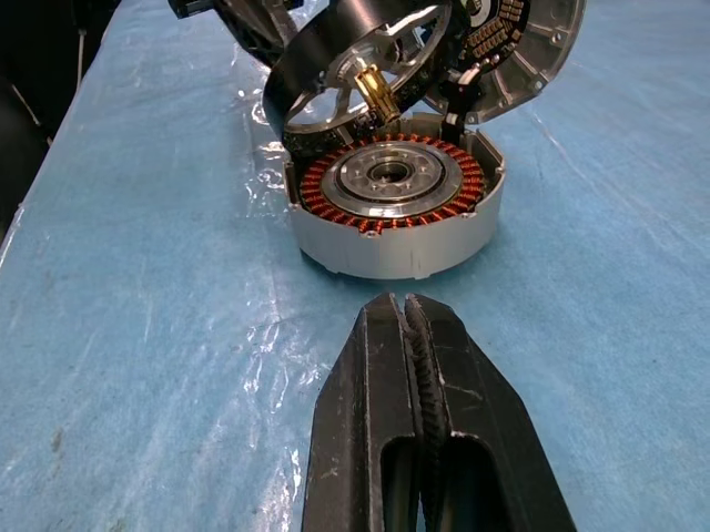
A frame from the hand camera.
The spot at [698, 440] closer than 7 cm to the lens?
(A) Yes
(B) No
(B) No
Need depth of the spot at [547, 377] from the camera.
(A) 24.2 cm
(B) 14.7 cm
(B) 14.7 cm
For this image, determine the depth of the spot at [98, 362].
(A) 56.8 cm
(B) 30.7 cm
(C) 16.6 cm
(C) 16.6 cm
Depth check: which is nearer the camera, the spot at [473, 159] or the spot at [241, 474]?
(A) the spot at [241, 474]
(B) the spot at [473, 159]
(A) the spot at [241, 474]
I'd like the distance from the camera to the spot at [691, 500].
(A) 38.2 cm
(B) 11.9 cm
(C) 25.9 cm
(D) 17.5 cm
(B) 11.9 cm
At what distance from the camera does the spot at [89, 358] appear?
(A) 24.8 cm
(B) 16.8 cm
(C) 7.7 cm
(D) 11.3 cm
(B) 16.8 cm
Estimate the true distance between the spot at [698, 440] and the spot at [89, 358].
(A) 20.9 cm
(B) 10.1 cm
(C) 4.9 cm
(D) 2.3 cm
(A) 20.9 cm
